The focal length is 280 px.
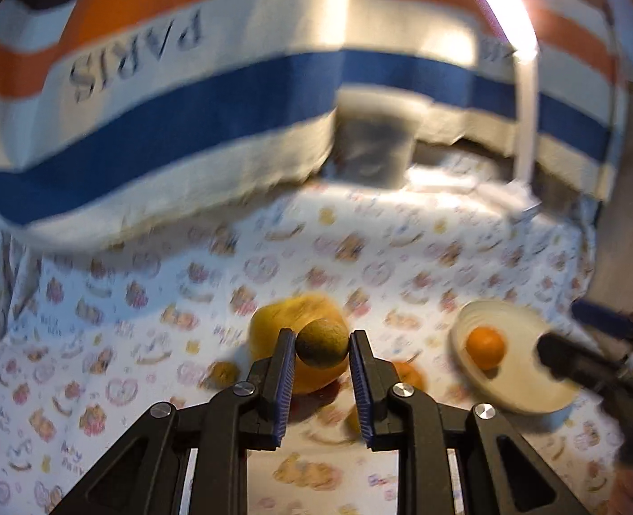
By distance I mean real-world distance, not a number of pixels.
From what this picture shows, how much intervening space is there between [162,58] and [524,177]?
481mm

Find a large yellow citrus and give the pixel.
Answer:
(275, 320)

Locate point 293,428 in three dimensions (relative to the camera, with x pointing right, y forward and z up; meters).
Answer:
(-0.018, 0.188, -0.135)

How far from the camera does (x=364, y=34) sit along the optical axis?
0.242m

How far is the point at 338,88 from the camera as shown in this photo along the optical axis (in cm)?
23.2

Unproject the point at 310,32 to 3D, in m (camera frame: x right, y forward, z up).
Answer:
(-0.005, 0.164, 0.179)

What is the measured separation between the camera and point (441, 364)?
10.15 inches

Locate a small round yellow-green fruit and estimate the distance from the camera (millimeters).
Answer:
[323, 351], 110 millimeters

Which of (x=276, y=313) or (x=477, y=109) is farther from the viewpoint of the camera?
(x=477, y=109)

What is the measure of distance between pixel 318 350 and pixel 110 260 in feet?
0.902

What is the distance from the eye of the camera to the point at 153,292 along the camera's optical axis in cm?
27.3

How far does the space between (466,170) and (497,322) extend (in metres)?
0.237

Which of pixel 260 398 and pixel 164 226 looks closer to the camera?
pixel 260 398

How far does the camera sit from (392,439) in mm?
62

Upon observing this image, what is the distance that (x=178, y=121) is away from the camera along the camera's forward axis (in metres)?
0.177

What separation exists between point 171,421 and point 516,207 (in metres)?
0.384

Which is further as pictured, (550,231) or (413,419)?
(550,231)

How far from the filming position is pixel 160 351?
23.6 cm

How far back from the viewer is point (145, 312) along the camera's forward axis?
0.273 metres
